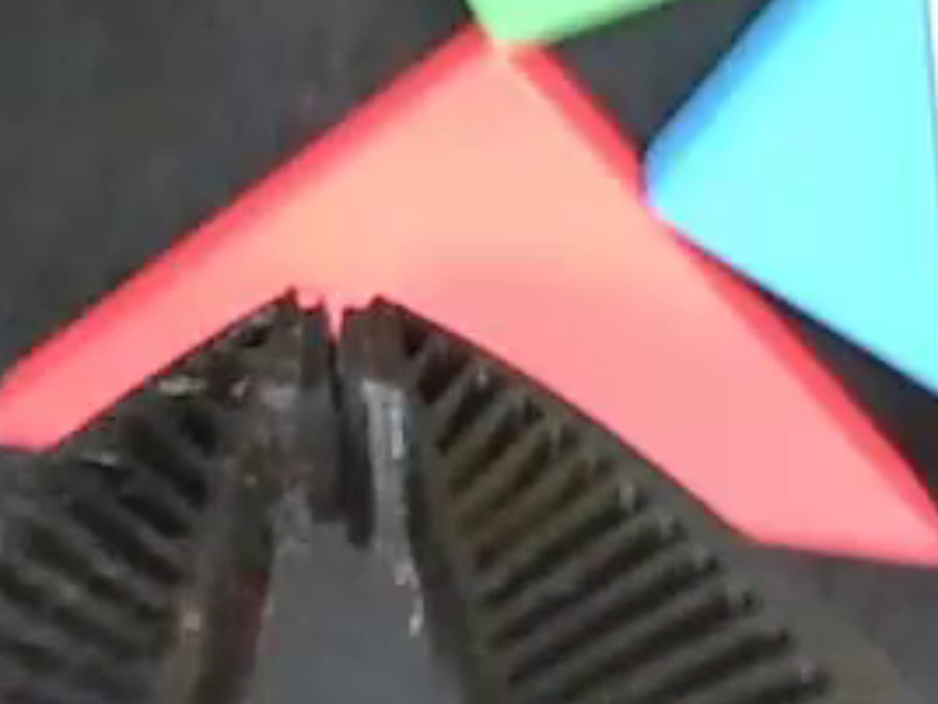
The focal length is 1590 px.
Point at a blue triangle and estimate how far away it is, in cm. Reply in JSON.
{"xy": [796, 166], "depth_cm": 13.7}
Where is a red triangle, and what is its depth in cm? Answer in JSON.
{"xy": [470, 201], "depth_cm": 14.3}
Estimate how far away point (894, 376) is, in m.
0.157
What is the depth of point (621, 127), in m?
0.144
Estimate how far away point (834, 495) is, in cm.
15.8
